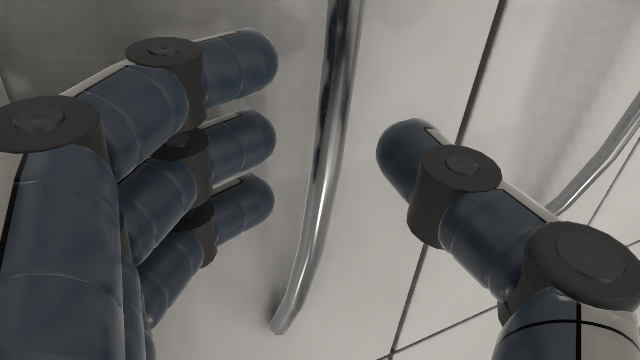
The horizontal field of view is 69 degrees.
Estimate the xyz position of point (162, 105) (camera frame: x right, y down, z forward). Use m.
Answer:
(-0.031, -0.014, 0.091)

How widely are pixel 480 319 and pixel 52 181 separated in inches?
14.46

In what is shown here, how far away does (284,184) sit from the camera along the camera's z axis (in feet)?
0.602

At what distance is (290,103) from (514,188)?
0.082 meters

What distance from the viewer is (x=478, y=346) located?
0.409m

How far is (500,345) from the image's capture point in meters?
0.082

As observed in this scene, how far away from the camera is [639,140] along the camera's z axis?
0.316 m

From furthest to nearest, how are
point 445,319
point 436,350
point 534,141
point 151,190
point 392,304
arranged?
point 436,350 > point 445,319 > point 392,304 > point 534,141 > point 151,190

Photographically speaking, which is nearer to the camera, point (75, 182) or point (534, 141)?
point (75, 182)

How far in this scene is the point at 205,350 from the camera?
0.224 metres

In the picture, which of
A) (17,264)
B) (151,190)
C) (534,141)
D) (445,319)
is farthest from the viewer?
(445,319)

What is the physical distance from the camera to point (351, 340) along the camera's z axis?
0.947 feet

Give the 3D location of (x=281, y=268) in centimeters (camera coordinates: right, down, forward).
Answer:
(-1.8, 4.1, 21.4)

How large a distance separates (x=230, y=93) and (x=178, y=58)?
0.015 m

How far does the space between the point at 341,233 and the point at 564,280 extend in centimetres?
14.0

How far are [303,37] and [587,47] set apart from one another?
6.08 inches

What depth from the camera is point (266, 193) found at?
5.58 inches

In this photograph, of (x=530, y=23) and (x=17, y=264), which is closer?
(x=17, y=264)

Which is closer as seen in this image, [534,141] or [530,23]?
[530,23]

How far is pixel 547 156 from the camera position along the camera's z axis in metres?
0.268

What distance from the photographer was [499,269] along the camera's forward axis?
0.096 meters

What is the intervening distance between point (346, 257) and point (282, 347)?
66 mm

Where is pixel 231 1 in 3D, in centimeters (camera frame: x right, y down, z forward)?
(-2.5, -5.0, 13.2)
